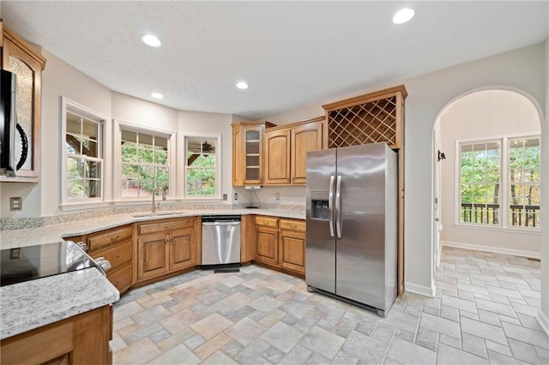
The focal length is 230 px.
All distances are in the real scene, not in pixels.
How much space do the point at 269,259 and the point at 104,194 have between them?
2495 millimetres

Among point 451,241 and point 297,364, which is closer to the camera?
point 297,364

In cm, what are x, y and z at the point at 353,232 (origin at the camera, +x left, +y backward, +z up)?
(-86, -253, -54)

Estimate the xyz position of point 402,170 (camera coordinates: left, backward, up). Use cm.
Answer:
(-152, -277, 14)

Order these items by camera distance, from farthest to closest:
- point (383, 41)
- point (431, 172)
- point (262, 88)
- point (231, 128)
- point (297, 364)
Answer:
point (231, 128) → point (262, 88) → point (431, 172) → point (383, 41) → point (297, 364)

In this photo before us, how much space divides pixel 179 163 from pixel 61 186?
1.69m

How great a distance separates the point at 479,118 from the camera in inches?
192

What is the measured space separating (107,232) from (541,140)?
434cm

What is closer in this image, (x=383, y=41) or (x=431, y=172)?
(x=383, y=41)

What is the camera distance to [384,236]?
2.35 meters

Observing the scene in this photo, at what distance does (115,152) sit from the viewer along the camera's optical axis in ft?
10.9

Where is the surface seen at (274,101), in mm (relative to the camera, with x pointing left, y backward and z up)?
(-7, -3754, 1300)

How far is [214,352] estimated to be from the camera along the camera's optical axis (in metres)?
1.82

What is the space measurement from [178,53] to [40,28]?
1108 mm

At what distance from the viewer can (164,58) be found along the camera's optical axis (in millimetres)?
2459

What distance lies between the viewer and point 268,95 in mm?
3490

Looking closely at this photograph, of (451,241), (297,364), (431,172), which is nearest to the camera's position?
(297,364)

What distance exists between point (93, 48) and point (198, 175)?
232cm

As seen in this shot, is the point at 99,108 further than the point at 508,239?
No

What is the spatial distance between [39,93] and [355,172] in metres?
3.12

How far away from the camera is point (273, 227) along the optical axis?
11.7ft

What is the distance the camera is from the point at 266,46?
227 cm

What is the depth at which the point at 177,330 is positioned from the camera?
6.85 feet
